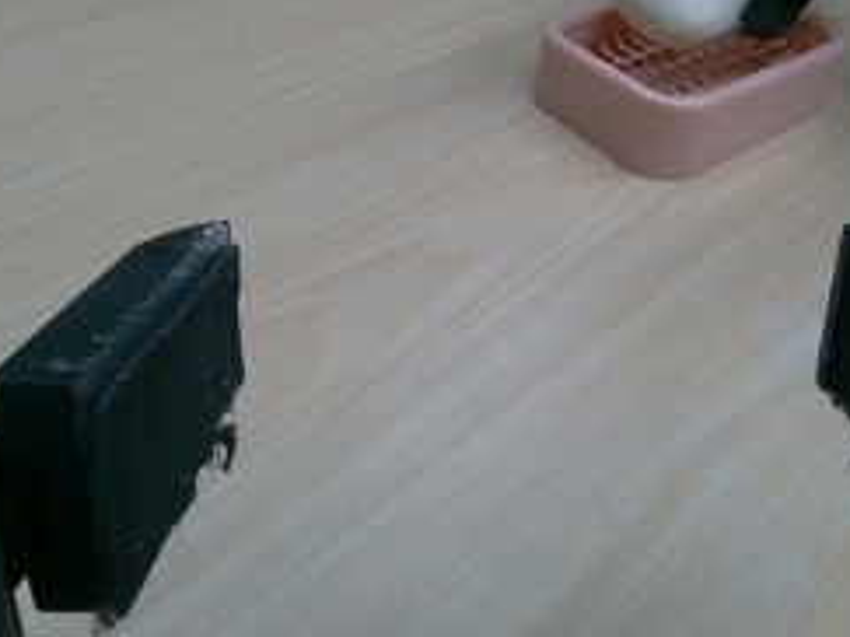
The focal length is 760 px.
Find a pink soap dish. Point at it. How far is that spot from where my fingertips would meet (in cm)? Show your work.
Where the fingertips would meet: pixel (530, 267), depth ≈ 11.4 cm
Pink soap dish: pixel (669, 106), depth ≈ 28.1 cm
Forward = object depth - fingertip depth = 28.1 - 11.4 = 16.7 cm
Right of the fingertips ≈ 6.6 cm
Down from the fingertips ≈ -4.8 cm
Distance = √(forward² + right² + down²) = √(16.7² + 6.6² + (-4.8)²) = 18.6 cm
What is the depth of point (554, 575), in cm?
18.0
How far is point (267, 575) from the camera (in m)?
0.177
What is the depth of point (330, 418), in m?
0.210
